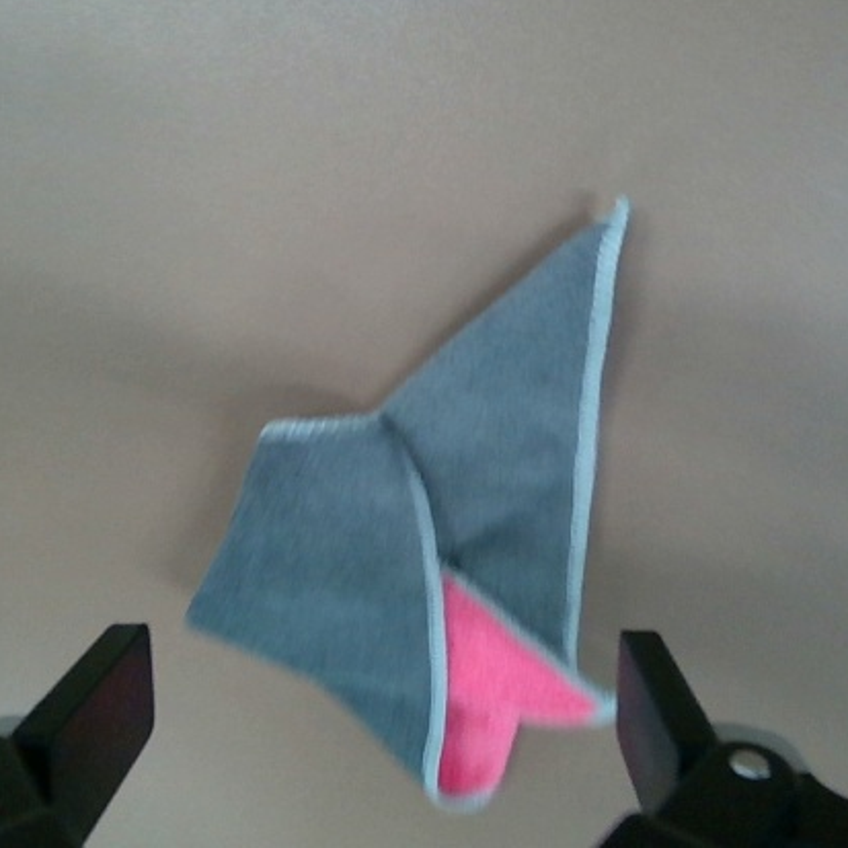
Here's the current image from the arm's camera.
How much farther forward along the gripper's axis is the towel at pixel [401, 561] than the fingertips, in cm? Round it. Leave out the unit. 12
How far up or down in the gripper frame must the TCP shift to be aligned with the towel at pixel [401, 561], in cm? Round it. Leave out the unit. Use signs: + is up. -3
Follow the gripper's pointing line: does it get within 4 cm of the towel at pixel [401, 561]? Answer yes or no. Yes
